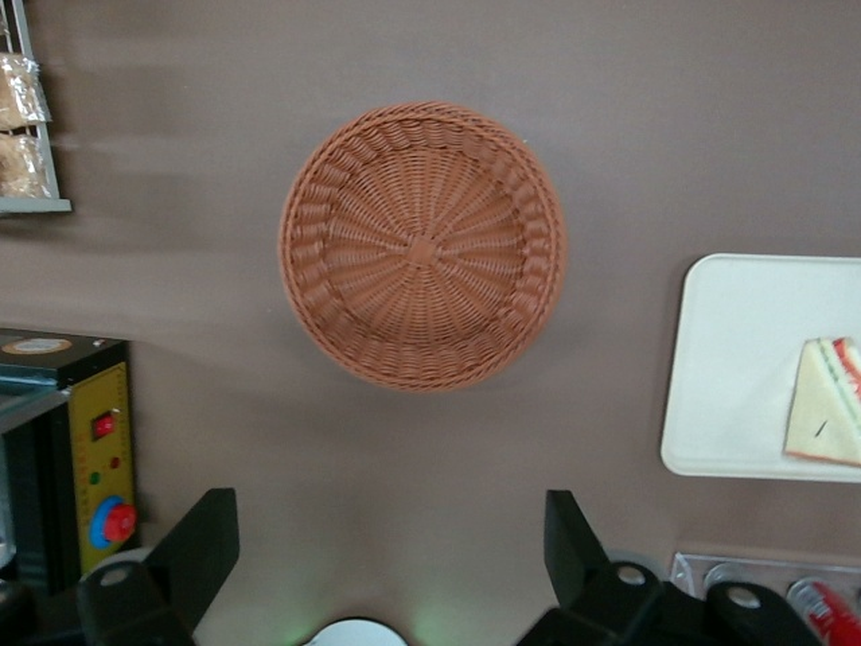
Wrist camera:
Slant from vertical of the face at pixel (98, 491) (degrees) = 0 degrees
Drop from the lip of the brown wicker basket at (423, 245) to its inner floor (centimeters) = 4.6 cm
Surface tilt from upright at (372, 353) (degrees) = 39 degrees
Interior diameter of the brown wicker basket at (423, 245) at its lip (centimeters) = 27.4 cm
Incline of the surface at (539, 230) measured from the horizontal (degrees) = 58 degrees
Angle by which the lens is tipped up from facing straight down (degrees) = 13 degrees
